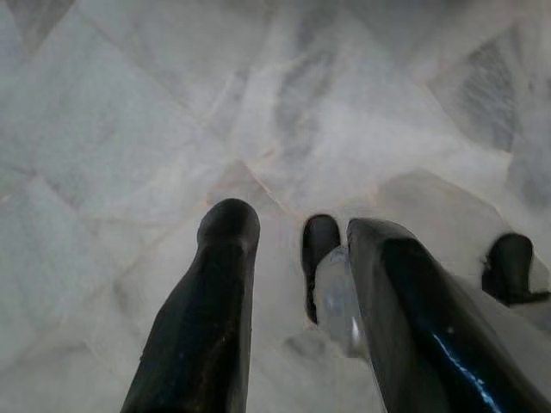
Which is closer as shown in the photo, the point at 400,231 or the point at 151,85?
the point at 400,231

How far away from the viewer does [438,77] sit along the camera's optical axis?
1.990ft

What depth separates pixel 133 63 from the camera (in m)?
0.63

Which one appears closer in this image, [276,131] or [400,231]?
[400,231]

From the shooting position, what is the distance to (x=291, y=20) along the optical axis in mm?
613

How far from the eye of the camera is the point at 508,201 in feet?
2.00

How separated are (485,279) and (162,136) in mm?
628

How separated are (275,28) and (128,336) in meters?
0.62

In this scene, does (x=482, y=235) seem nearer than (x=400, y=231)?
No

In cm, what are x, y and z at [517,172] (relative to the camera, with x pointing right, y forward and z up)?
(42.0, 60.7, 5.7)

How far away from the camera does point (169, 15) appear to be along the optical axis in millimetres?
624

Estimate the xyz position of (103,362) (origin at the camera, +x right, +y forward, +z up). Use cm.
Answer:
(-32.9, 66.2, -30.0)

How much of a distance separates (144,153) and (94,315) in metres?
0.32

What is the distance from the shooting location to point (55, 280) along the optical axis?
66.1 cm

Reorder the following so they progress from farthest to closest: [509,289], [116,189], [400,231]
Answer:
[116,189] > [509,289] > [400,231]

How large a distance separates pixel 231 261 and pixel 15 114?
776 mm

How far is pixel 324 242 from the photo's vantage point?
59.3cm

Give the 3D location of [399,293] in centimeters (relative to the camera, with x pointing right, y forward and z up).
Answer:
(2.3, 6.5, -1.7)

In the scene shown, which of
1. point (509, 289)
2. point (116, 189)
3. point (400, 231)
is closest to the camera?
point (400, 231)

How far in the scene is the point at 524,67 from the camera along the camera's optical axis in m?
0.60

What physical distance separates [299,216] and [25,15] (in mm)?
622

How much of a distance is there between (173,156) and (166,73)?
0.487 feet

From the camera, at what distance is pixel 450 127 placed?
609mm
